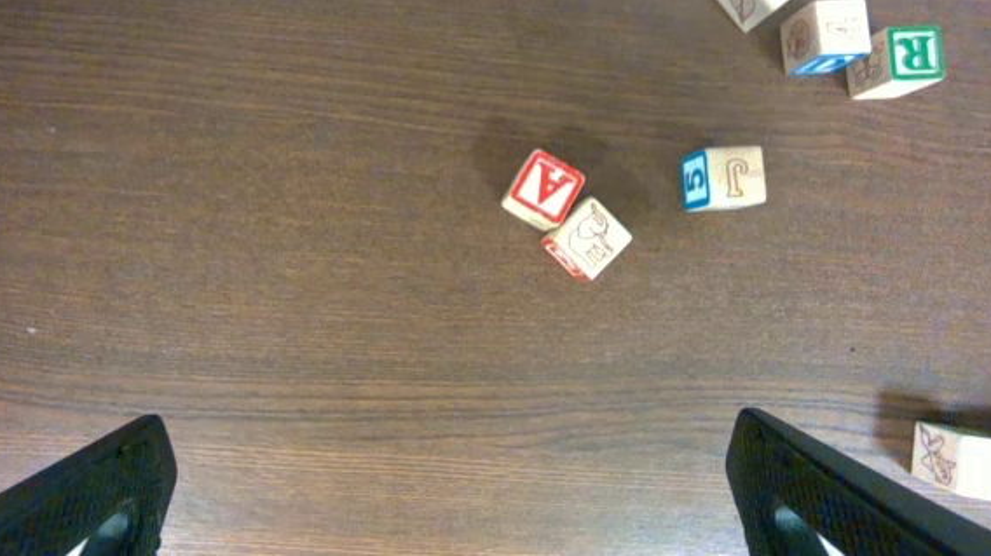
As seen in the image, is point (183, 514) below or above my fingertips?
Below.
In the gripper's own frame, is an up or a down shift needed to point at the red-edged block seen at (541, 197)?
Down.
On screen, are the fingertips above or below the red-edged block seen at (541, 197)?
Below.
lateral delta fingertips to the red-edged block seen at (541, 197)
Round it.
4 centimeters right.
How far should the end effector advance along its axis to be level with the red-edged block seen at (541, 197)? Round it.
Around 20 centimeters.
